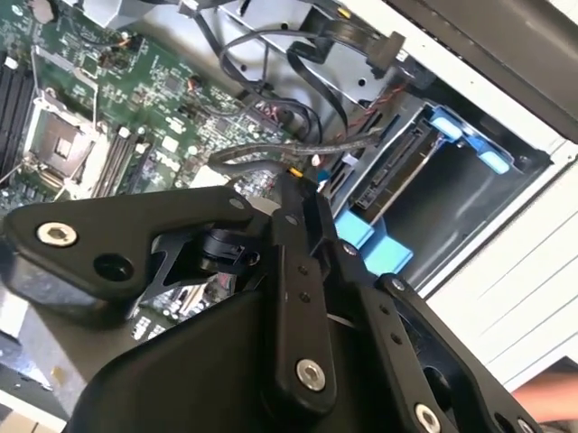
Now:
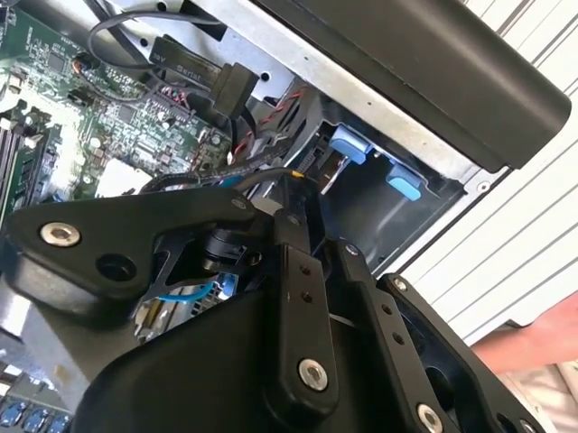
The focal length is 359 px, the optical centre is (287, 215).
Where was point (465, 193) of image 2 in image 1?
[551, 163]
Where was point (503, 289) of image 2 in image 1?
[570, 312]
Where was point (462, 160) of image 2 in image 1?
[551, 132]
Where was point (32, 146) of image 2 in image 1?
[141, 152]
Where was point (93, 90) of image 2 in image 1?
[197, 106]
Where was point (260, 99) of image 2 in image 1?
[355, 102]
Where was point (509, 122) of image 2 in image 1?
out of view
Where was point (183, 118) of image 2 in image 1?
[271, 130]
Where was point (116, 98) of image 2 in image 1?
[216, 112]
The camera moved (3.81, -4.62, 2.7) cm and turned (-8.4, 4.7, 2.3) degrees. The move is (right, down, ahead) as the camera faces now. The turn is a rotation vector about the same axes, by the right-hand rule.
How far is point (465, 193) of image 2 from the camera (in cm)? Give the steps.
In image 1: (551, 163)
Lens distortion: small
Corrected for the turn = (551, 163) rotated by (8.4, -4.7, -2.3) degrees = (513, 102)
Shift in y = 102 - 193 = -91 px
Pixels from centre = 102 - 215 = -113 px
Depth = (focal length * move down - pixels from centre * move ahead) / shift = (359 * (-4.62) - (-113) * 2.7) / (-91) = (-1658.58 - (-305.1)) / (-91) = -1353.48 / (-91) = 14.9 cm
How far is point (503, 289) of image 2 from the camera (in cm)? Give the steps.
In image 1: (570, 312)
Lens distortion: small
Corrected for the turn = (570, 312) rotated by (8.4, -4.7, -2.3) degrees = (521, 244)
Shift in y = 244 - 289 = -45 px
Pixels from centre = 244 - 215 = 29 px
Depth = (focal length * move down - pixels from centre * move ahead) / shift = (359 * (-4.62) - 29 * 2.7) / (-45) = (-1658.58 - 78.3) / (-45) = -1736.88 / (-45) = 38.6 cm
